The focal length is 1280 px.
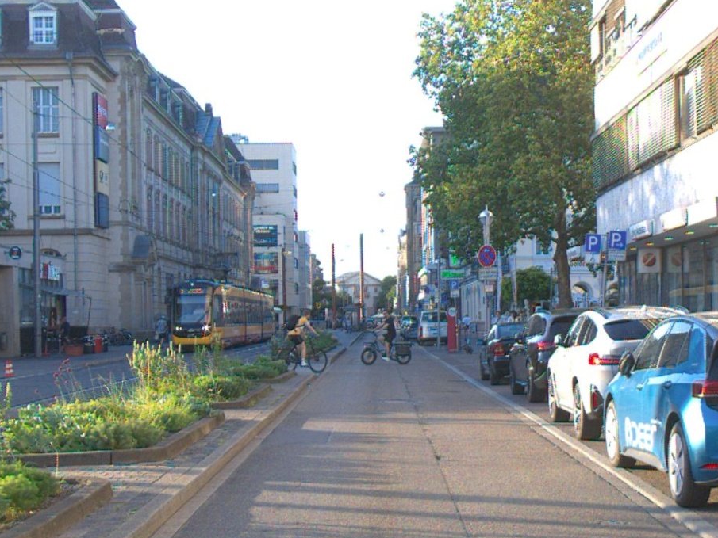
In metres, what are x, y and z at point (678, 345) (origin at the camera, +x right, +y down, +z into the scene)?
(2.84, 0.65, 11.24)

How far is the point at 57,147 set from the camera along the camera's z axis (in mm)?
80012

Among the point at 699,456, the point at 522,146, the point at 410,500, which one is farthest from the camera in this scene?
the point at 522,146

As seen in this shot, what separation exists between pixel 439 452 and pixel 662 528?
222 inches

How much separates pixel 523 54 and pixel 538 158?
16.9 ft

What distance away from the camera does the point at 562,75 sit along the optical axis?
5391 cm

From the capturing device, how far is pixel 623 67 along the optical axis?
35709mm

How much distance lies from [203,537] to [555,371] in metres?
10.6

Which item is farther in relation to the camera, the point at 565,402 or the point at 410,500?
the point at 565,402

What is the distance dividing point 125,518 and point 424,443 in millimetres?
7122

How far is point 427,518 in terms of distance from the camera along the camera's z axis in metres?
9.97

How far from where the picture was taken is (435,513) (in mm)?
10301

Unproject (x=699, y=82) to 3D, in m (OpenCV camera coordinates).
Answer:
(7.24, -3.79, 27.08)

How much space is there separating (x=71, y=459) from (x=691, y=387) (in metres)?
6.11

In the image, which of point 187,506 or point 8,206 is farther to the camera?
point 8,206

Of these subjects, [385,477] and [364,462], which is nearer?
[385,477]

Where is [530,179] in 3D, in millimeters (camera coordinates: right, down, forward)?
(6960, -3457, 51821)

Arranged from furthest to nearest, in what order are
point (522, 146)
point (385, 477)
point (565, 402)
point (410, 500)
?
point (522, 146) → point (565, 402) → point (385, 477) → point (410, 500)

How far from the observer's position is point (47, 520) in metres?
8.53

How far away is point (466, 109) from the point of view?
57.0 metres

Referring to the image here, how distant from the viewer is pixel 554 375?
18946 millimetres

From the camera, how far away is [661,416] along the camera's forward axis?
1122 cm

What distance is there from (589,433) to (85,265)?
66.6 m
